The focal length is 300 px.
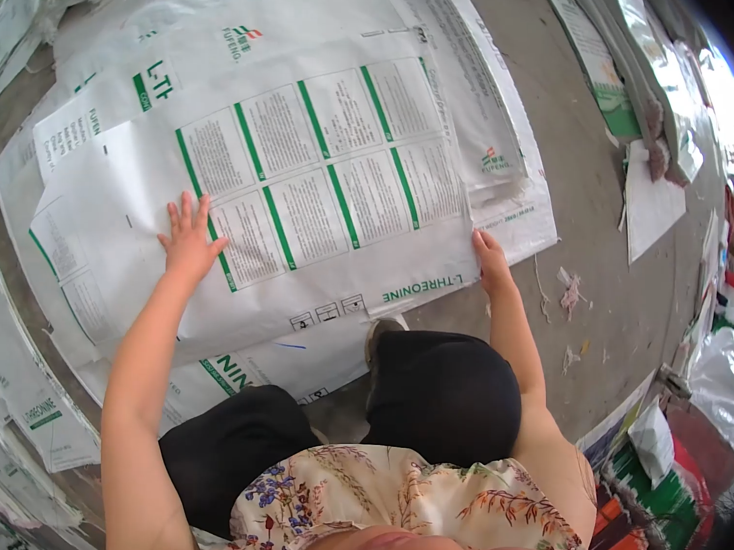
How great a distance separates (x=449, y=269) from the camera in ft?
1.96

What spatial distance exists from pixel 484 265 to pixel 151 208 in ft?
2.12

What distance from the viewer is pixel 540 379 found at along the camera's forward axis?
394 mm

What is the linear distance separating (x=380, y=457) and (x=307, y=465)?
7.3 cm

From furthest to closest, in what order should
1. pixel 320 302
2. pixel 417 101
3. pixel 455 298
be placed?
pixel 455 298 → pixel 320 302 → pixel 417 101

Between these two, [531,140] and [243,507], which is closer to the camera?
[243,507]

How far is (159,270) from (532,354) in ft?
2.23

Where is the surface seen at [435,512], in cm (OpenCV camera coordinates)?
(5.9, 17.6, 17.0)

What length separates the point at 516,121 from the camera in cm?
57.9

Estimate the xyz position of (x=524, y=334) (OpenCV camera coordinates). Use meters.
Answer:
(0.263, 0.093, 0.440)

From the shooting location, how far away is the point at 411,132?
1.696ft

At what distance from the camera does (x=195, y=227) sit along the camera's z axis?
1.505 ft

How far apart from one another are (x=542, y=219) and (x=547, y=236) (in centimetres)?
4.7

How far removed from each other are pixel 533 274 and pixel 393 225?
0.42 meters

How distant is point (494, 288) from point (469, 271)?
88 millimetres

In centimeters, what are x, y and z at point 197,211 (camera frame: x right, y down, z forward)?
(-30.2, -12.0, 47.1)

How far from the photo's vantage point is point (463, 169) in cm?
54.9

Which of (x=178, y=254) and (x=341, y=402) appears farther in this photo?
(x=341, y=402)

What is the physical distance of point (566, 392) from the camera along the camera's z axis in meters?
0.91

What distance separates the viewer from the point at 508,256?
67.2 centimetres

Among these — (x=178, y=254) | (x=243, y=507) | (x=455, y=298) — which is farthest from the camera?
(x=455, y=298)

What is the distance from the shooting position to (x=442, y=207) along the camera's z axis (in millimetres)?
564

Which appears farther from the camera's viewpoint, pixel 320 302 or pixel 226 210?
pixel 320 302
